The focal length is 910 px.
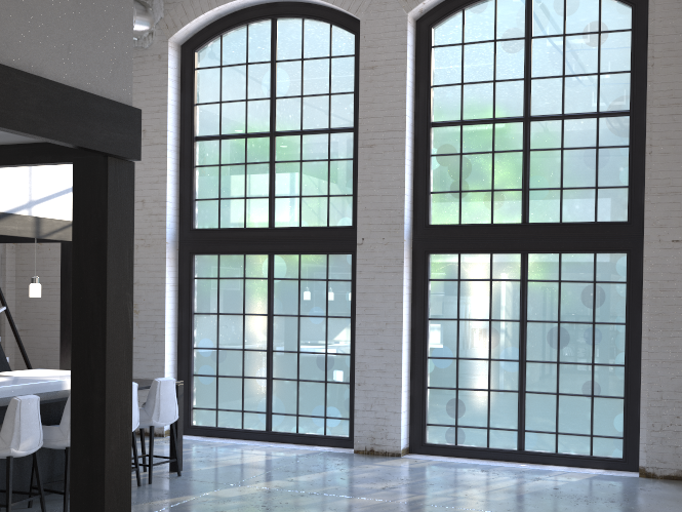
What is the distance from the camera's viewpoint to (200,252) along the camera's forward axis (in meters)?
11.1

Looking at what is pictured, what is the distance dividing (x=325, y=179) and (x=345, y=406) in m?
2.61

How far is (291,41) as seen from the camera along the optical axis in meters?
10.8

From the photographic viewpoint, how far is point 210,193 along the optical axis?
36.5 feet

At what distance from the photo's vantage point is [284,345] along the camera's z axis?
419 inches

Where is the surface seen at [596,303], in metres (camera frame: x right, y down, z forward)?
(2.61, 0.48, 9.19)

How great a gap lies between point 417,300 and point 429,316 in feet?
0.72

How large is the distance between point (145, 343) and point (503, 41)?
5423 mm

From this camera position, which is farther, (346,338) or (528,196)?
(346,338)

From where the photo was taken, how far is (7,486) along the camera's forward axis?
657 cm

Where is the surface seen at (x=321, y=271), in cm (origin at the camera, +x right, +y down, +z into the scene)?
(-22, 18, 1048)

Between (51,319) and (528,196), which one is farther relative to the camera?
(51,319)

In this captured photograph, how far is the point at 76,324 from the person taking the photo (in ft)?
11.0

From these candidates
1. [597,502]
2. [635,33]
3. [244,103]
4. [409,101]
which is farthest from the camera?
[244,103]

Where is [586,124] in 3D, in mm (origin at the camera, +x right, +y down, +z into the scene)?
(2515, -1344, 9340)

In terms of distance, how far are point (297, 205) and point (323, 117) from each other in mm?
1049

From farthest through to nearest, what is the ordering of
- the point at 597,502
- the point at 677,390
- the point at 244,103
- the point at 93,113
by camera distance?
the point at 244,103 → the point at 677,390 → the point at 597,502 → the point at 93,113

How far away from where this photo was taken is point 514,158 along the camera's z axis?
379 inches

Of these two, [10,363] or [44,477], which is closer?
[44,477]

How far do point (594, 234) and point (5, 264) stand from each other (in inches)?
288

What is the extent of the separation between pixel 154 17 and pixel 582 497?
24.2ft

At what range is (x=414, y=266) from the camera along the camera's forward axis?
9.95 meters

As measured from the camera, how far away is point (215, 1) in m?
10.8
